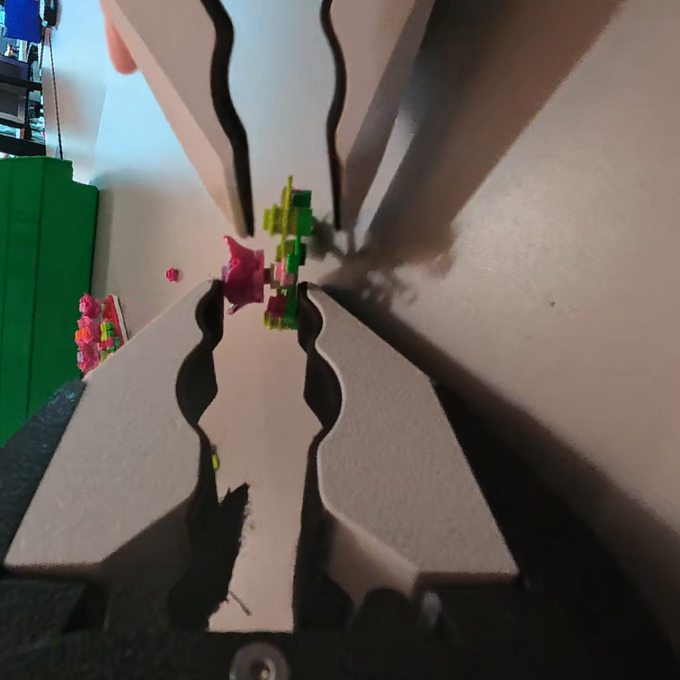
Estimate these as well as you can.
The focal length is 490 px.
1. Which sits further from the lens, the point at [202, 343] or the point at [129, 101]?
Of the point at [129, 101] and the point at [202, 343], the camera is farther from the point at [129, 101].
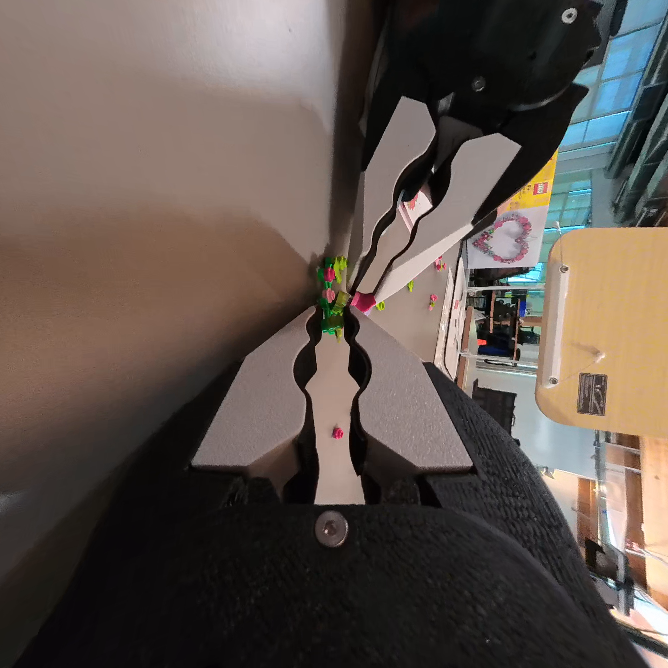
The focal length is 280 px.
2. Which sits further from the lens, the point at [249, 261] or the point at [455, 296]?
Of the point at [455, 296] and the point at [249, 261], the camera is farther from the point at [455, 296].
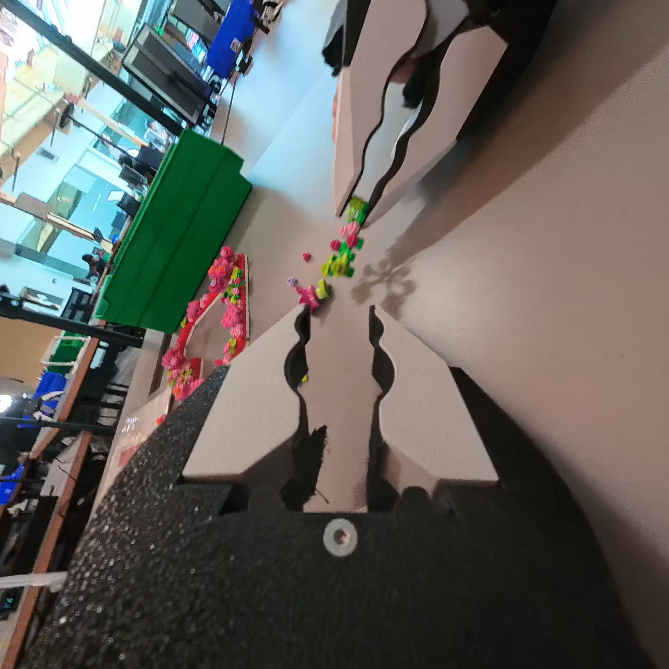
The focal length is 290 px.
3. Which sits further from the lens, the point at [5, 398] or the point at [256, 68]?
Of the point at [256, 68] and the point at [5, 398], the camera is farther from the point at [5, 398].
